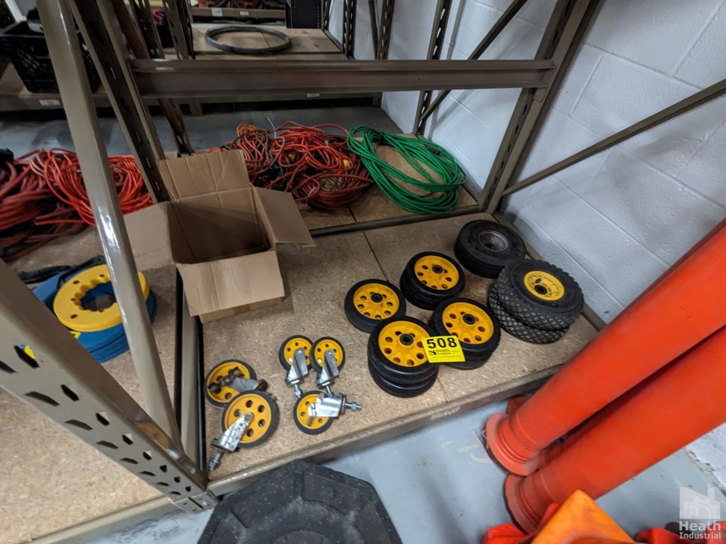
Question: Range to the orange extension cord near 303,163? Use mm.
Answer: 1598

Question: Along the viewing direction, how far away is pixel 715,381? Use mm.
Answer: 656

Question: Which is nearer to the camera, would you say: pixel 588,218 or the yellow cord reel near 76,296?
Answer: yellow cord reel near 76,296

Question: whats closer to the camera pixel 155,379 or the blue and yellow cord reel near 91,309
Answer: pixel 155,379

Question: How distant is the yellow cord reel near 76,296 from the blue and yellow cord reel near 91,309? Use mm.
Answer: 48

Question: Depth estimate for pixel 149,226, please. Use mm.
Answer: 995

